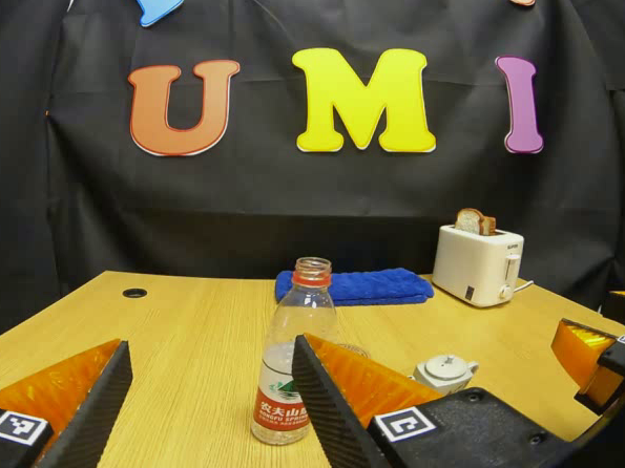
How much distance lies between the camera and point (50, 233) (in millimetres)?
653

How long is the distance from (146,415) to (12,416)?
27.9cm

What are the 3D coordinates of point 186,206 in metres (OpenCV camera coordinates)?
(-0.283, -0.070, 0.716)

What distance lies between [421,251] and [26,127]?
1030 mm

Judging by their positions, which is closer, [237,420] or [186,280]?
[237,420]

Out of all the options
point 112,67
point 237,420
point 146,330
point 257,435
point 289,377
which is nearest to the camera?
point 289,377

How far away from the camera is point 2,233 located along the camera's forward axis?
52.1cm

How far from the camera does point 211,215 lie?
28.68 inches

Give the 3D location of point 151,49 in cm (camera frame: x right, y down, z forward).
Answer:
(-38.7, -54.9, 67.5)

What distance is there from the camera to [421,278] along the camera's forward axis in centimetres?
71.8

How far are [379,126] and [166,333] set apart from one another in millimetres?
645

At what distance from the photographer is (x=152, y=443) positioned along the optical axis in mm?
231

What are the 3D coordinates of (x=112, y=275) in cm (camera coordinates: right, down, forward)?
(-45.0, 11.9, 66.8)

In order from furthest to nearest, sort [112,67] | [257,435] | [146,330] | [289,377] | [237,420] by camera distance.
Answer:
[112,67] → [146,330] → [237,420] → [257,435] → [289,377]

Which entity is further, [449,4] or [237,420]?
[449,4]

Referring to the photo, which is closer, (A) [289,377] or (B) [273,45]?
(A) [289,377]

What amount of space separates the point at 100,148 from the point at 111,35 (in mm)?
391

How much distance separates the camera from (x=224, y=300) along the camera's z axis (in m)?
0.62

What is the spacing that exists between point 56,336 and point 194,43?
0.81 m

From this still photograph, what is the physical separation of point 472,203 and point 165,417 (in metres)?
0.80

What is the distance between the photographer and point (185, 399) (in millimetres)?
310

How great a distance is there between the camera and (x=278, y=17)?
0.68 m

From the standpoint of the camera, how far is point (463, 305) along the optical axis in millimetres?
627
